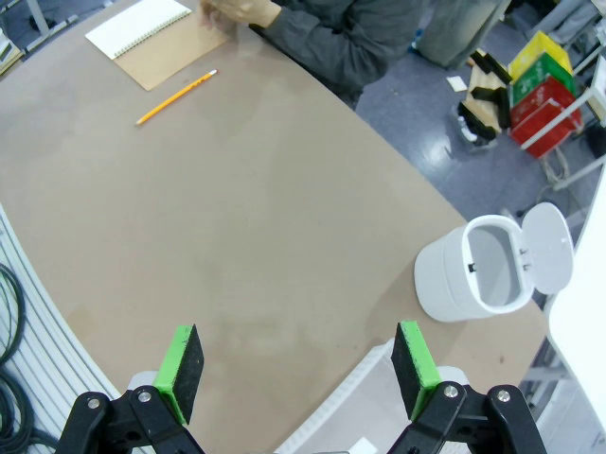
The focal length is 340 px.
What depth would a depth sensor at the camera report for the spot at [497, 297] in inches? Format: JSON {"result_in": 18.4}
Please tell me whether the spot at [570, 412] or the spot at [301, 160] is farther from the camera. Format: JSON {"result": "spot at [570, 412]"}
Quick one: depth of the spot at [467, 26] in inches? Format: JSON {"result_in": 59.7}
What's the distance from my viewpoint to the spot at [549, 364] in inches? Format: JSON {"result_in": 57.1}
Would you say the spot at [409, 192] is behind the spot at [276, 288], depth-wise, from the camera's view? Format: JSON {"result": true}
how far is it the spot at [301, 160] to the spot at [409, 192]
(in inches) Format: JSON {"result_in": 7.5}
